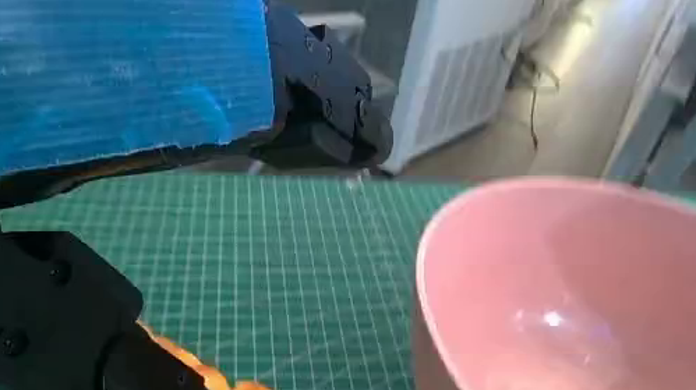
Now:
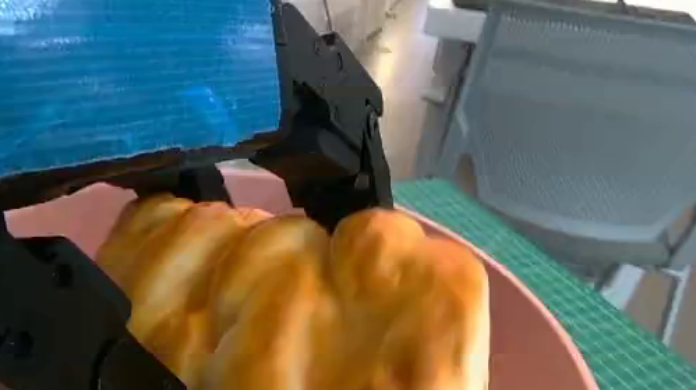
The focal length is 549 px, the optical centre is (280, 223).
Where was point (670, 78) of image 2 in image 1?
out of view
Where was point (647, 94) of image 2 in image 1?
out of view
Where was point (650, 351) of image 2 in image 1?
out of view
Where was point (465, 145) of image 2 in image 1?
out of view
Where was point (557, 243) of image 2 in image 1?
out of view
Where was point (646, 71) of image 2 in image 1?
out of view
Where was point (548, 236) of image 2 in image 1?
out of view
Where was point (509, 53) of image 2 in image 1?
out of view
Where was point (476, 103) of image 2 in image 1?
out of view
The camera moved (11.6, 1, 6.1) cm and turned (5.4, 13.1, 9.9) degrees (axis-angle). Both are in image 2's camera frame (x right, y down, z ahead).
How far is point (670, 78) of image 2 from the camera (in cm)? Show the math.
Match in image 1: out of view, so can't triangulate
Depth by eye ~ 76.9 cm
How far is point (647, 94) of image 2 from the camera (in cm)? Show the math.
Match in image 1: out of view, so can't triangulate
Depth by eye ~ 79.6 cm
